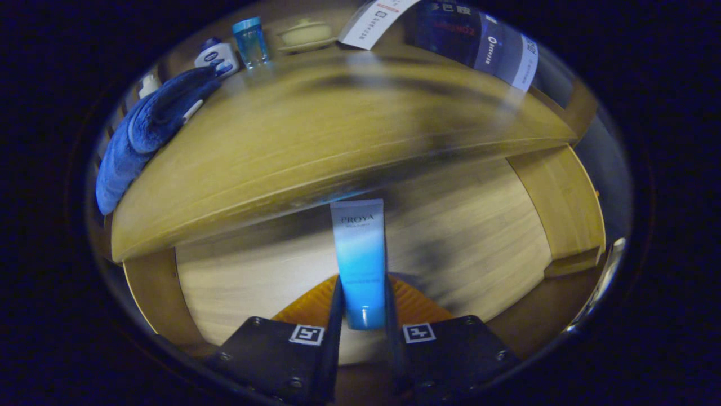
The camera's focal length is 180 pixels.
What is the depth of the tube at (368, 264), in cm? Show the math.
Actual span: about 3.7 cm
Edges: (338, 267), (387, 263)
Apparent span = sqrt((387 - 338)^2 + (267 - 263)^2) = 49 px
Depth = focal length * actual span / apparent span = 180 * 3.7 / 49 = 13.6 cm
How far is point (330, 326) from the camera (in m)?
0.08
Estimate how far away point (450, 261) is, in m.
0.15
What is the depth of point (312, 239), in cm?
15.7
